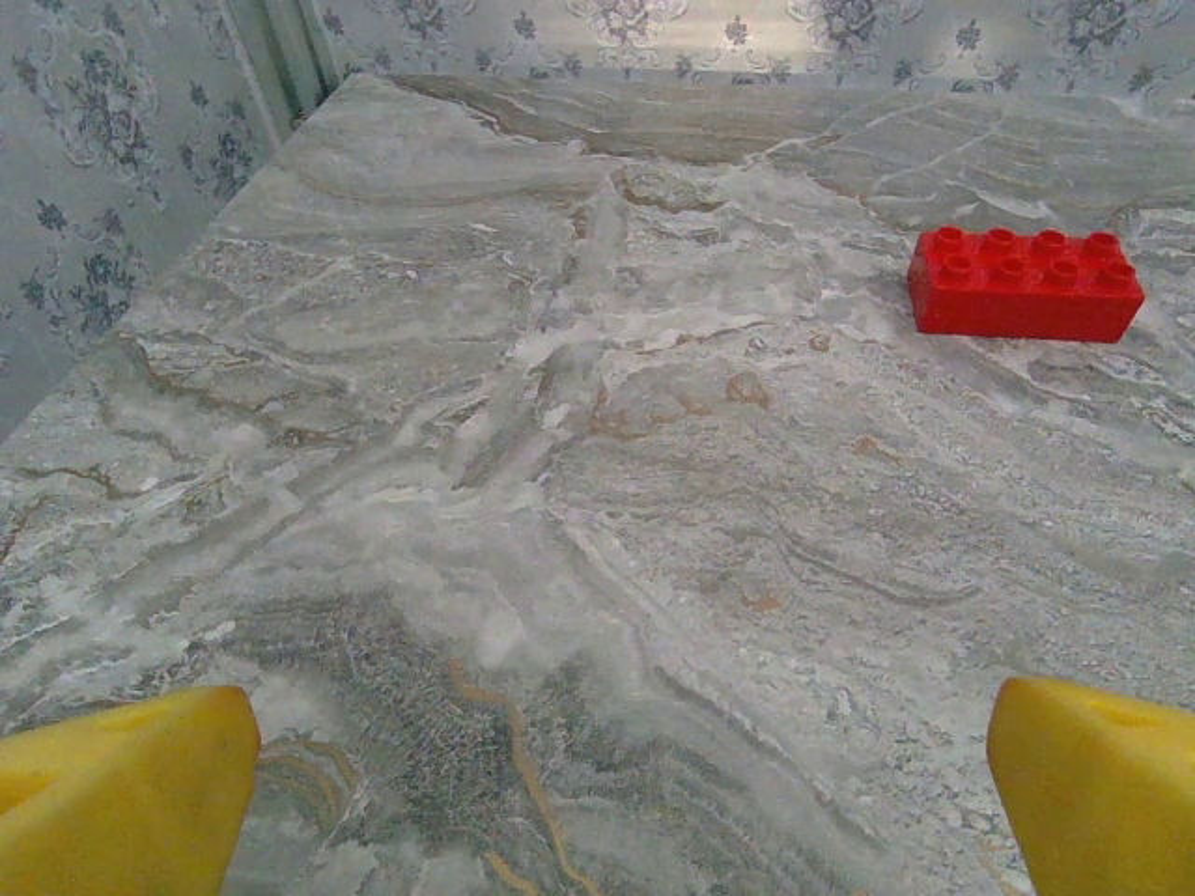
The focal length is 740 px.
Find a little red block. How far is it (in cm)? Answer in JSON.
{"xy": [1027, 284], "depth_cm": 23.2}
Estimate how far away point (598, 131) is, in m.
0.353
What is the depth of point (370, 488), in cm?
21.8
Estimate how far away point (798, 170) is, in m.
0.319
